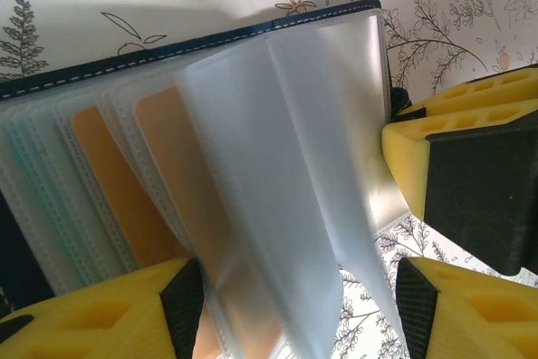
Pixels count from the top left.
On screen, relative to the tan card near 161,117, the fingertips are lower.
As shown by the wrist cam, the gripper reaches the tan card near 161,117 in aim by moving up.
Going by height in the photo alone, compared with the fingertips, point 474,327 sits lower.
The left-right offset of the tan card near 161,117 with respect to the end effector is 3.4 cm to the left.
